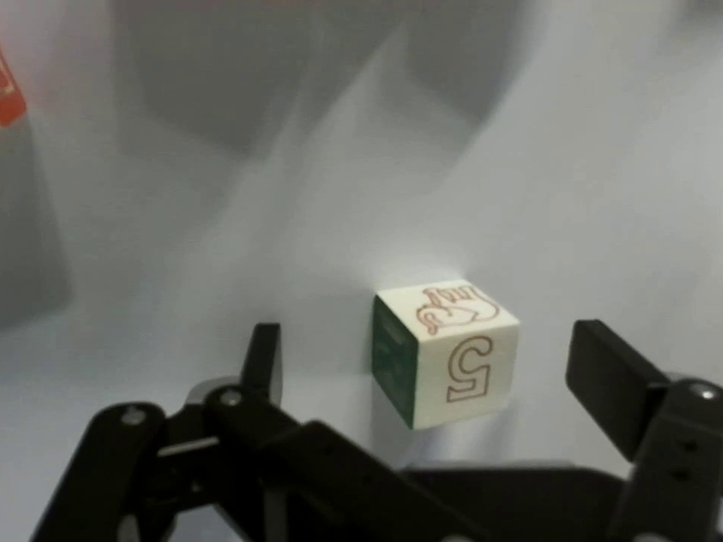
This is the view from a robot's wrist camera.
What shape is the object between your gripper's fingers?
A cube
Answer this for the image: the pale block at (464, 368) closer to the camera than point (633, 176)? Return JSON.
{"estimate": true}
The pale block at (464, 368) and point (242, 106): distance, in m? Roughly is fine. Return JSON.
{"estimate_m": 0.09}
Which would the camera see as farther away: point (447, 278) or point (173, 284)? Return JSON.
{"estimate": "point (447, 278)"}
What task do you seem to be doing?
Picking up a toy block
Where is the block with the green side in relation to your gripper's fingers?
The block is on the pale surface, between the two black gripper fingers.
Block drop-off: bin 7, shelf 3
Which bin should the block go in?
The block should go in bin 7.
